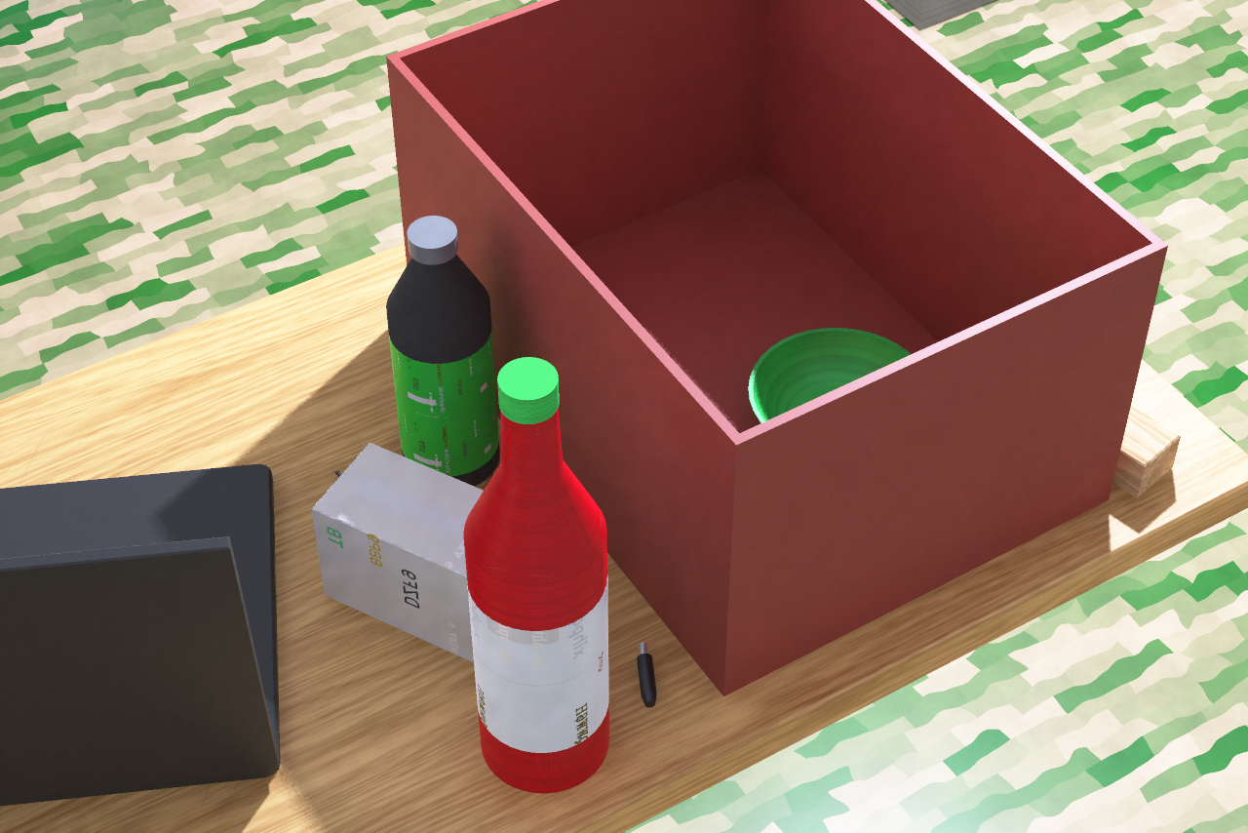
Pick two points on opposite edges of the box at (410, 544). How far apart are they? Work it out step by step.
Real span ≈ 10.2 cm
Edges: (377, 619), (443, 473)
Apparent span = √((443 - 377)² + (619 - 473)²) = 160 px
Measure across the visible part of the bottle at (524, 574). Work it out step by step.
Real span ≈ 7.4 cm
Edges: (467, 576), (606, 573)
Apparent span = √((606 - 467)² + (576 - 573)²) = 139 px
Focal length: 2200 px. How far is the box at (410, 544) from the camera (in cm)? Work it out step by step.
Depth = focal length · real span / apparent span = 2200 · 10.2 / 160 = 140.2 cm
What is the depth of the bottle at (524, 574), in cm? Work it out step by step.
Depth = focal length · real span / apparent span = 2200 · 7.4 / 139 = 117.1 cm
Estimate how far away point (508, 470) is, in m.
1.12
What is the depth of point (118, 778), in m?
1.26
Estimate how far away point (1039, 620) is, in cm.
231.3
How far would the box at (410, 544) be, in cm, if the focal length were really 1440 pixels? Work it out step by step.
Depth = focal length · real span / apparent span = 1440 · 10.2 / 160 = 91.8 cm
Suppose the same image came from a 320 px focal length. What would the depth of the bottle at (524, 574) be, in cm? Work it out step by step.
Depth = focal length · real span / apparent span = 320 · 7.4 / 139 = 17.0 cm
